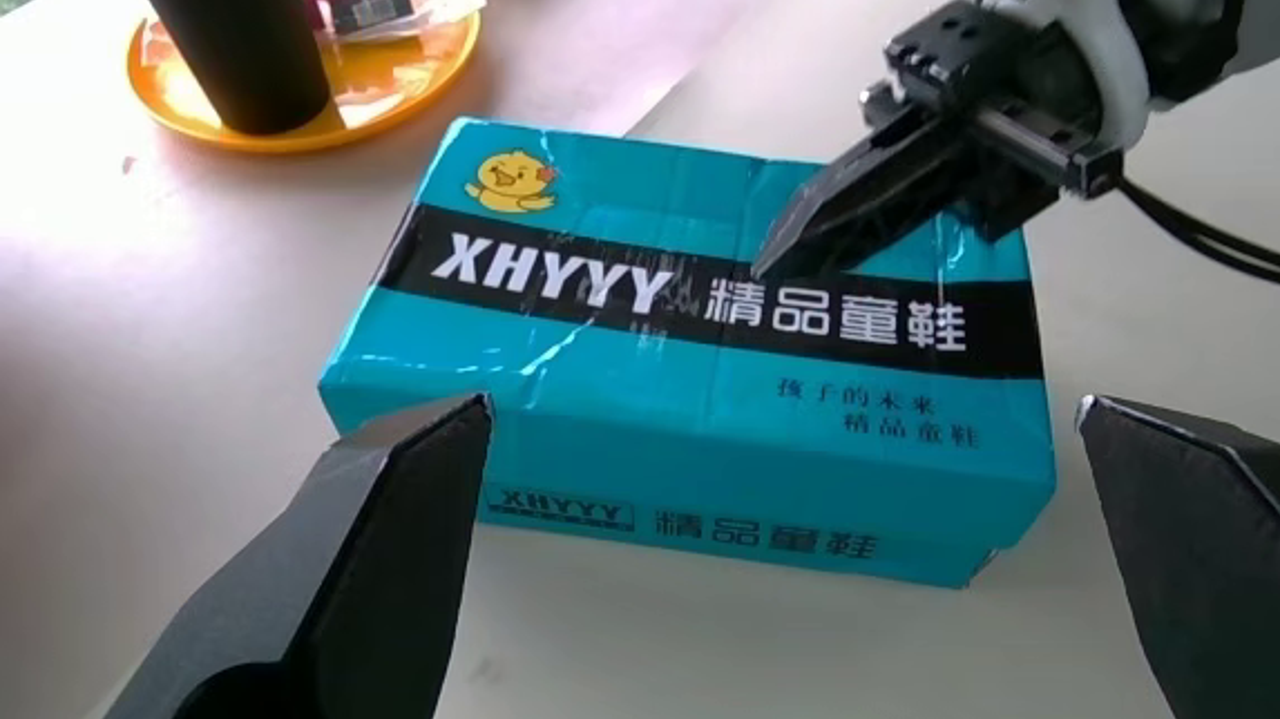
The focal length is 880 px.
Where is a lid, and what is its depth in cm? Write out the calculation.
Position in the image: (671, 403)
Endpoints: (390, 254), (1037, 337)
Span in pixels = √((1037 - 390)² + (337 - 254)²) = 652 px
Real span ≈ 22.2 cm
Depth = focal length · real span / span in pixels = 880 · 22.2 / 652 = 30.0 cm
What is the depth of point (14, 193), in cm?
46.1
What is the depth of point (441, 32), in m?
0.511
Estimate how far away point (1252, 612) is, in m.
0.072
